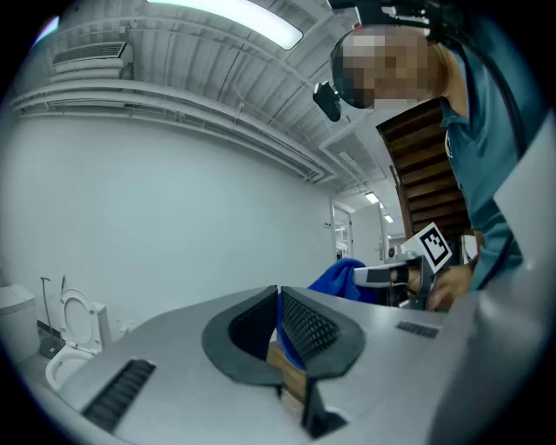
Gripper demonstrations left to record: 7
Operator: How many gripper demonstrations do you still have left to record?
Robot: 7 demonstrations
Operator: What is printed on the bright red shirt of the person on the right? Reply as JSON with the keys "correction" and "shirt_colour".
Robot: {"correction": "The person's shirt isn't red, and I can't make out a clear print on it.", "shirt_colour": "teal blue"}
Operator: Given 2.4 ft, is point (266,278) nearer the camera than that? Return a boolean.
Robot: false
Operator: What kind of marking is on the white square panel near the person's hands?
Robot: A black-and-white square marker pattern
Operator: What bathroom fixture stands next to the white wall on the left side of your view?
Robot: A white toilet
